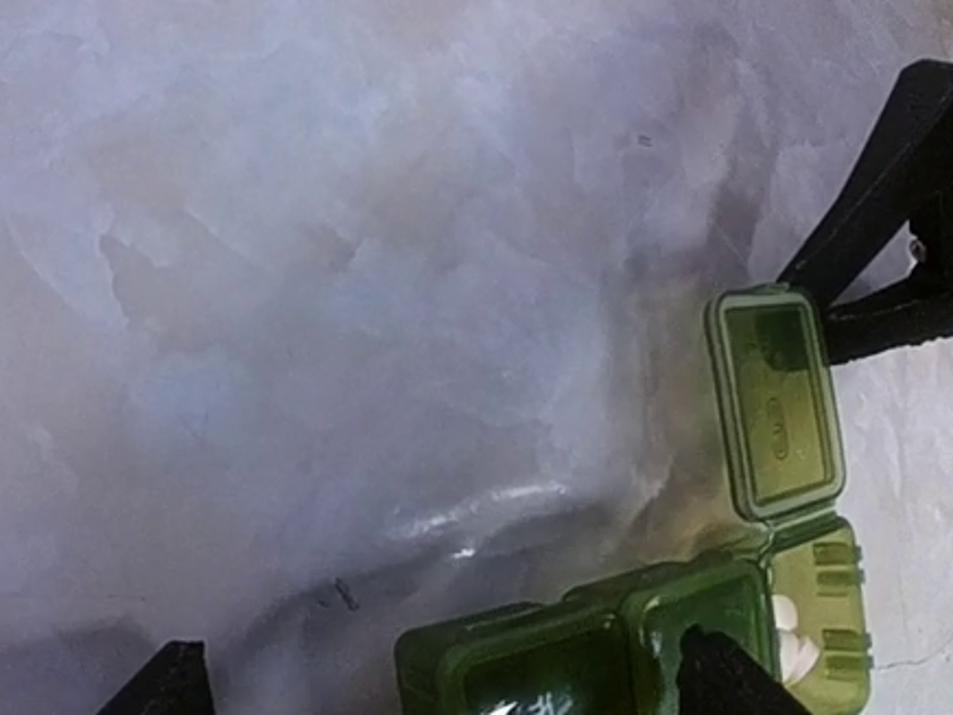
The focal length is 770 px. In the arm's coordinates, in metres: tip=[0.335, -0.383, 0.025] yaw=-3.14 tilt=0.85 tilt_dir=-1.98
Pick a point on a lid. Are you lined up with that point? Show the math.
Lid: pixel (772, 377)
Where the gripper would land if lowered vertically: (447, 678)
Gap right in the image ≈ 0.065 m
Gap up in the image ≈ 0.044 m
Image right, in the arm's axes = (cos(yaw), sin(yaw)) = (cos(-3.14), sin(-3.14)) = (-1.000, -0.002)
Image up, in the arm's axes = (-sin(yaw), cos(yaw)) = (0.002, -1.000)
Move = gap right × image right + gap up × image up = 0.065 × (-1.000, -0.002) + 0.044 × (0.002, -1.000) = (-0.065, -0.044) m
Goal = tip + move = (0.335, -0.383) + (-0.065, -0.044) = (0.270, -0.427) m
Distance to move = √((-0.065)² + (-0.044)²) = 0.078 m
Lined up (within 0.02 m)? 0.078 ≥ 0.02, so no
